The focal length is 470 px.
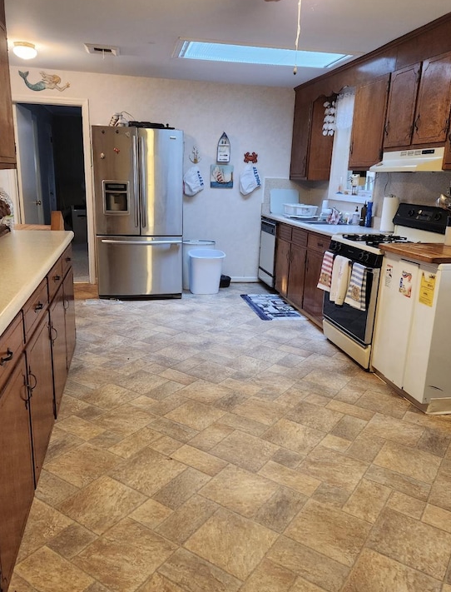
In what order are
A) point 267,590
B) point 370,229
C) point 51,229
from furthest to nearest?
1. point 370,229
2. point 51,229
3. point 267,590

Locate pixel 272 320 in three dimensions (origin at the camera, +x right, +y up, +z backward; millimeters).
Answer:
(464, -248, -4604)

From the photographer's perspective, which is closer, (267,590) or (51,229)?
(267,590)

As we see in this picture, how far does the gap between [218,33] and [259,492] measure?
10.6ft

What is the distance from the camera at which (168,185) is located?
4.97 meters

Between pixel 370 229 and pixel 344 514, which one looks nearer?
pixel 344 514

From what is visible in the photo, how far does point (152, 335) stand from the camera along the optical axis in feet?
13.3

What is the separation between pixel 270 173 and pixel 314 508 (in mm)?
4649

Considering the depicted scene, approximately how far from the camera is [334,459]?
2.35 m

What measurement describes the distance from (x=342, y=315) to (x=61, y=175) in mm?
7423

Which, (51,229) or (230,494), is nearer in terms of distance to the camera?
(230,494)

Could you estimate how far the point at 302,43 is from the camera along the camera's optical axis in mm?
3746

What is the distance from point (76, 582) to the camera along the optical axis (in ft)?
5.15

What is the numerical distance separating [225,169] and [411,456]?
423cm

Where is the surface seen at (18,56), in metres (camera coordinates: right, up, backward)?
(-1.85, 2.14, -4.23)

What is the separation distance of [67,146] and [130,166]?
507 cm

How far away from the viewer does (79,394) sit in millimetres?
2947

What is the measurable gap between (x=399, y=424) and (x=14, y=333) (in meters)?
2.16

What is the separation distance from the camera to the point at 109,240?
16.4 feet

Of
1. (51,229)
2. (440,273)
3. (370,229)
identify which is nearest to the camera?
(440,273)

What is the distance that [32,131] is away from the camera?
247 inches

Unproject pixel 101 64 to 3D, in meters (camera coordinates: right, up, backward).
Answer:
(-1.25, 2.32, -4.75)

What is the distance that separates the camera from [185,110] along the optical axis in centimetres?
550
